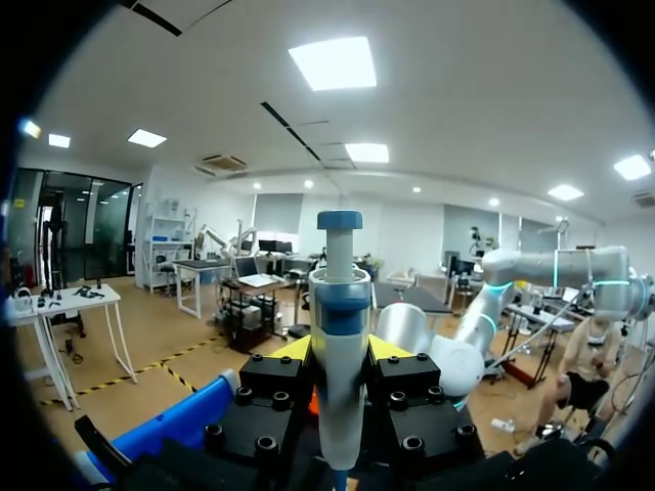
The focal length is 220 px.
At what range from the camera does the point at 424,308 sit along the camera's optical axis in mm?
1743

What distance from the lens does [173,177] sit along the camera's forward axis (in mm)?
3501

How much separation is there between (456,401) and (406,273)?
364.7cm

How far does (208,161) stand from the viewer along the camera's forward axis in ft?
10.988

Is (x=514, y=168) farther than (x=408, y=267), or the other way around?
(x=408, y=267)

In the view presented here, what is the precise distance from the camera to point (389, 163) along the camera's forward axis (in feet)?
10.917

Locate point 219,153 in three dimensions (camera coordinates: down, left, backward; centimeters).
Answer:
(-178.6, 207.5, -311.0)

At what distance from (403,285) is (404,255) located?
256.6 centimetres

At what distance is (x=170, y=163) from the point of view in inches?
125.30

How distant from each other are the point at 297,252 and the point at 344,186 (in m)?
2.178

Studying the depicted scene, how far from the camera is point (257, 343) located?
7.382 feet

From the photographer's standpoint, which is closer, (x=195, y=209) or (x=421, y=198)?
(x=195, y=209)

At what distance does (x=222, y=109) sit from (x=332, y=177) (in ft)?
8.748

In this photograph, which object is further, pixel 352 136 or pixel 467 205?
pixel 467 205

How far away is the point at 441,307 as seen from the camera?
1.799 m

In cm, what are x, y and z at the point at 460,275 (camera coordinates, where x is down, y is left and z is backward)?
(47.6, -286.5, -450.9)

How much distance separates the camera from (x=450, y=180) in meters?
3.336

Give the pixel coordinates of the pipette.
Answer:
(340,301)
